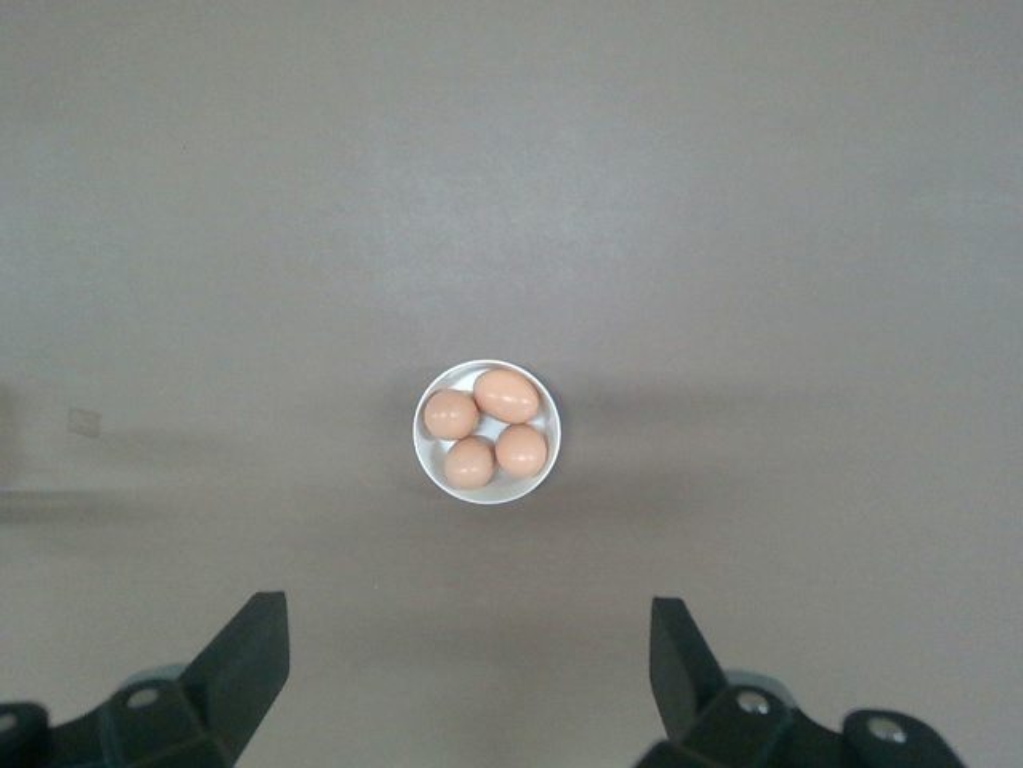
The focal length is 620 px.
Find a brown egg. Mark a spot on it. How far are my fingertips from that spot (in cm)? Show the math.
Where the fingertips would meet: pixel (474, 612), depth ~ 16.4 cm
Brown egg: pixel (520, 444), depth ~ 50.1 cm
Forward = object depth - fingertip depth = 50.1 - 16.4 = 33.7 cm
Right of the fingertips ~ 1.5 cm
Down from the fingertips ~ -1.3 cm
Distance = sqrt(forward**2 + right**2 + down**2) = sqrt(33.7**2 + 1.5**2 + (-1.3)**2) = 33.8 cm
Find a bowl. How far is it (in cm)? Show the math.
Position in the image: (502, 488)
Edge pixels: (413, 432), (560, 432)
Size in the image = 560 - 413 = 147 px
Physical size ~ 12.1 cm
Depth = focal length * physical size / size in the image = 620 * 12.1 / 147 = 51.0 cm
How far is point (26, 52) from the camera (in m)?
0.512
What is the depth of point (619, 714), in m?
0.586
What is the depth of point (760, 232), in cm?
51.8
